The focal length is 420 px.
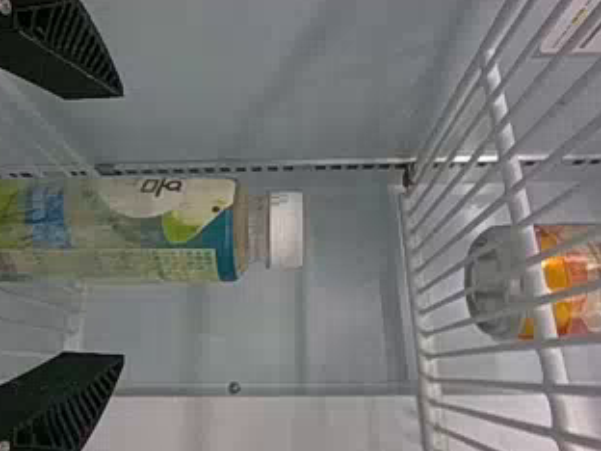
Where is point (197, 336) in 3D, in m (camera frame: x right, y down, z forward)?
(-0.090, 0.096, 0.358)

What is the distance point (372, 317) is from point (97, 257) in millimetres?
247

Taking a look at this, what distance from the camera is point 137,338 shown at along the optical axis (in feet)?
1.161

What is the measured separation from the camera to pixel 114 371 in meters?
0.159

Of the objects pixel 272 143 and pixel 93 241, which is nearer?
pixel 93 241

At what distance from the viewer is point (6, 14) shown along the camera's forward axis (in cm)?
11.1

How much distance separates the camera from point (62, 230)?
189mm

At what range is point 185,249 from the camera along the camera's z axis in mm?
193

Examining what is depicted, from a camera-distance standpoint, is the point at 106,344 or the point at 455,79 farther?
the point at 106,344

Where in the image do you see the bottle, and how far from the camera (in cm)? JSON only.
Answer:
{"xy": [95, 230], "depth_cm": 19.0}

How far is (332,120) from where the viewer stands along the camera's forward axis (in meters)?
0.308

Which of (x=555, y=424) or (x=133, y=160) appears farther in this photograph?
(x=133, y=160)

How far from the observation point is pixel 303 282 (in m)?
0.375

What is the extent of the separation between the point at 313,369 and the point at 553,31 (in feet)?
0.943

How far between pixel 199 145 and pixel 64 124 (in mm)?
100

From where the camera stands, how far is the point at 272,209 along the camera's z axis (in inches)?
8.09

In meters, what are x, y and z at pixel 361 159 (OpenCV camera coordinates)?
(0.051, -0.057, 0.365)

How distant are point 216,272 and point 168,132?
0.160m
